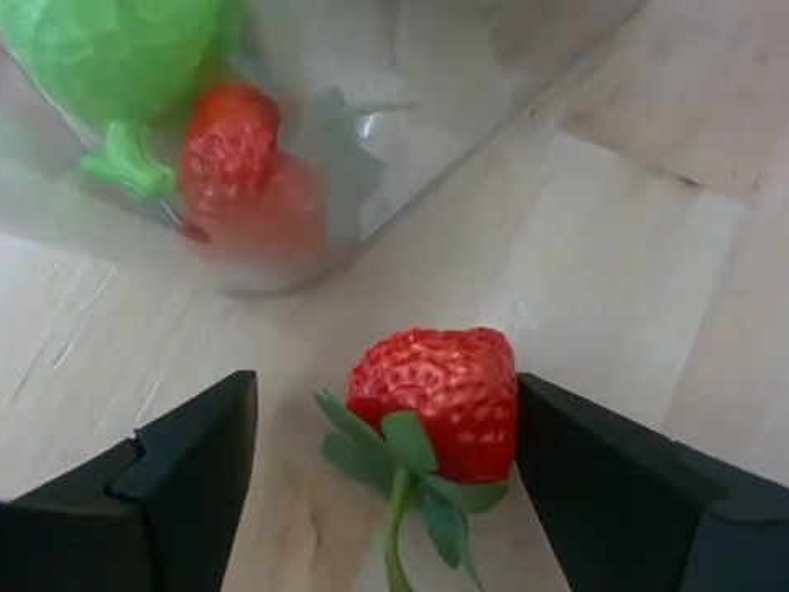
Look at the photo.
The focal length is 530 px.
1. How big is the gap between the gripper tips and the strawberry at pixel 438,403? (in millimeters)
26
